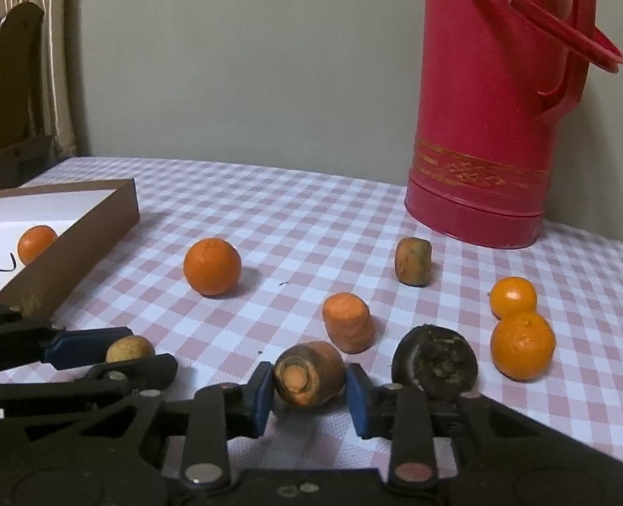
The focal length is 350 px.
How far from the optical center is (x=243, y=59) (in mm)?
468

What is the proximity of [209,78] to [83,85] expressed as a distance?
36.1 cm

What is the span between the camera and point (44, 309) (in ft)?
0.648

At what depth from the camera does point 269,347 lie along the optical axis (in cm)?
19.3

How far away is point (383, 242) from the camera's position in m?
0.303

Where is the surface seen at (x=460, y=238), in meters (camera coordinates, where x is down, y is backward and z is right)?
(-0.015, -0.311, 0.138)

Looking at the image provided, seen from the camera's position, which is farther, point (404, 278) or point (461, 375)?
point (404, 278)

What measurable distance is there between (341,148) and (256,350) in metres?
0.360

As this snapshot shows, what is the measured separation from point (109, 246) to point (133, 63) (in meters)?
0.456

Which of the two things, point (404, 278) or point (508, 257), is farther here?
point (508, 257)

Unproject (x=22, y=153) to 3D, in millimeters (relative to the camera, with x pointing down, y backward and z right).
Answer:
(-220, -529, -587)

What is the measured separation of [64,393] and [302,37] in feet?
1.585

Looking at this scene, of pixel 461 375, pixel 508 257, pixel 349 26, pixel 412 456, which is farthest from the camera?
pixel 349 26

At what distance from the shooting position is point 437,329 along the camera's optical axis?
6.33 inches

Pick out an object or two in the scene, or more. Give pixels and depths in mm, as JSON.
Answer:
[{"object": "checked bench", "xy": [319, 211], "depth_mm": 355}, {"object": "carrot stub", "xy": [310, 374], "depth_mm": 126}]

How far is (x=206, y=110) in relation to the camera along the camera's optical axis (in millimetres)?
531

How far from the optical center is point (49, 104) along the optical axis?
0.584 metres

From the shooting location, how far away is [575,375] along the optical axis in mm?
166
